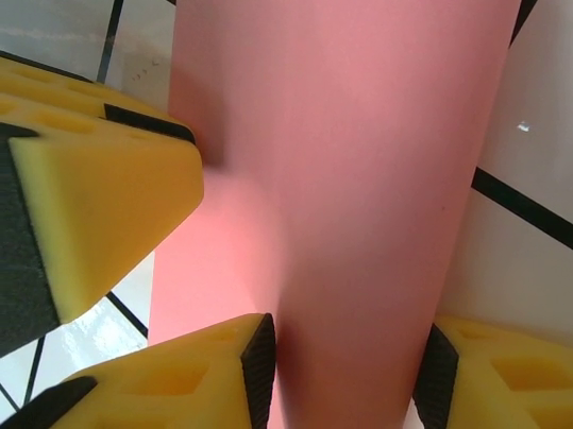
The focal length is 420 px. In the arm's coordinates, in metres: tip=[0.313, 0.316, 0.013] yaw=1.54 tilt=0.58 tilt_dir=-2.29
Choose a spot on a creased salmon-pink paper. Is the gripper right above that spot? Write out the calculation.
Creased salmon-pink paper: at (341, 46)
Where the gripper would land: (349, 333)
Offset right in the picture ≈ 0.003 m
Offset up in the picture ≈ 0.060 m
Picture right, in the arm's axes = (cos(yaw), sin(yaw)) = (cos(1.54), sin(1.54)) = (0.031, 1.000)
Picture up, in the arm's axes = (-sin(yaw), cos(yaw)) = (-1.000, 0.031)
Move = offset right × picture right + offset up × picture up = 0.003 × (0.031, 1.000) + 0.060 × (-1.000, 0.031) = (-0.060, 0.005) m
Target = tip + move = (0.313, 0.316) + (-0.060, 0.005) = (0.253, 0.321) m
Distance to move = √((-0.060)² + 0.005²) = 0.060 m
Lined up (within 0.02 m)? 0.060 ≥ 0.02, so no
